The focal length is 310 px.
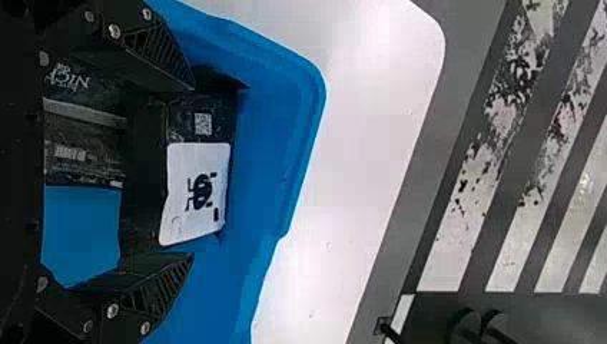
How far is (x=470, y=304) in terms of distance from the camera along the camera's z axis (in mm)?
2037

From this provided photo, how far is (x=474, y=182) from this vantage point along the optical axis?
1731mm

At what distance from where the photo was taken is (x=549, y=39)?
5.707 ft

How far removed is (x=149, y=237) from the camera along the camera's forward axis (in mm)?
187

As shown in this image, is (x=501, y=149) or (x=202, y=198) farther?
(x=501, y=149)

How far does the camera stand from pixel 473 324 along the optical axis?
6.750 feet

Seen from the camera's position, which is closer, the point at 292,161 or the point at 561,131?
the point at 292,161

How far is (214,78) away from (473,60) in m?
1.613

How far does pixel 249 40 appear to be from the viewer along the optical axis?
0.585 feet

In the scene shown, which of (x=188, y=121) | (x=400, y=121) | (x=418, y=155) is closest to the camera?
(x=188, y=121)

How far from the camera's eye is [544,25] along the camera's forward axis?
1687 millimetres

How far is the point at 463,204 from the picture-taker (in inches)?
68.01

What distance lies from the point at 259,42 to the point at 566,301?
12.677ft

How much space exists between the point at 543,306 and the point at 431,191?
204.5 cm

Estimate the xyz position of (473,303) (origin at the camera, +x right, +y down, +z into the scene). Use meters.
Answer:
(1.132, 0.885, 2.053)

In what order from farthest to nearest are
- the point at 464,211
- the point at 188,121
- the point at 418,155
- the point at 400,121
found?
the point at 464,211
the point at 418,155
the point at 400,121
the point at 188,121

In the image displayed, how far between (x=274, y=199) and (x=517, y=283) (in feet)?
9.037

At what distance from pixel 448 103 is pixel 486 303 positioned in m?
1.518

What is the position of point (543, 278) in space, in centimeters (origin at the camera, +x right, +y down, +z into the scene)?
(194.9, 88.0, 249.7)

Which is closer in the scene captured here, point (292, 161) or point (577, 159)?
point (292, 161)

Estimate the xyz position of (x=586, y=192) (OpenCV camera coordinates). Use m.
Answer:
(2.293, 0.178, 2.492)

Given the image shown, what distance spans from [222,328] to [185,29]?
8.22 inches

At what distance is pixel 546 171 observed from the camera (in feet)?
6.871
